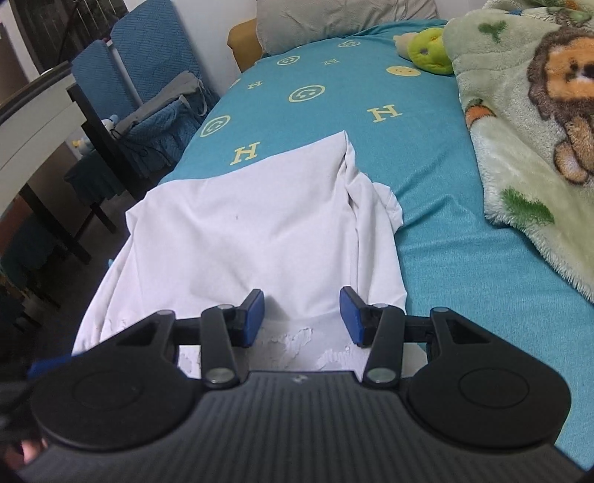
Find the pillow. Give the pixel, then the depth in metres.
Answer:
[335,19], 0.748 metres

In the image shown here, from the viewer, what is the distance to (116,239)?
1177mm

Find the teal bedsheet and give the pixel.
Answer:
(438, 237)

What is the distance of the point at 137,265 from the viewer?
0.188m

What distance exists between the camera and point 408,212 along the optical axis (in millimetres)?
213

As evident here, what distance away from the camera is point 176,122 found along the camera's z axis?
85.6 cm

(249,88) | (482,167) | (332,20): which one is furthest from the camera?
(332,20)

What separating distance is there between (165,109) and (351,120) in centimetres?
76.0

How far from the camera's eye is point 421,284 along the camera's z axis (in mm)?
172

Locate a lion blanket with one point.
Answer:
[531, 122]

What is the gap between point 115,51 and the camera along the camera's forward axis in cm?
93.7

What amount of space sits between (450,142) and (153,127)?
0.942 meters

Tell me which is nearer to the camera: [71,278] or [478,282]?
[478,282]

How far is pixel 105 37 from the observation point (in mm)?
898

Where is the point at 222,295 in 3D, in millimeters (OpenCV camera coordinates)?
(-49, 40, 163)

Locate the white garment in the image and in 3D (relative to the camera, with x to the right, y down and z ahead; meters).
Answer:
(253,237), at (-0.034, 0.005, 0.191)

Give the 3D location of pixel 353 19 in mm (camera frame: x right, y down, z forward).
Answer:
(178, -726, 735)

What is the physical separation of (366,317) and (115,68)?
1557mm

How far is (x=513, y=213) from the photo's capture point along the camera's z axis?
0.156 metres

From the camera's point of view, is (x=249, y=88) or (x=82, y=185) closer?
(x=249, y=88)

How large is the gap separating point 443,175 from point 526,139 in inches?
4.28
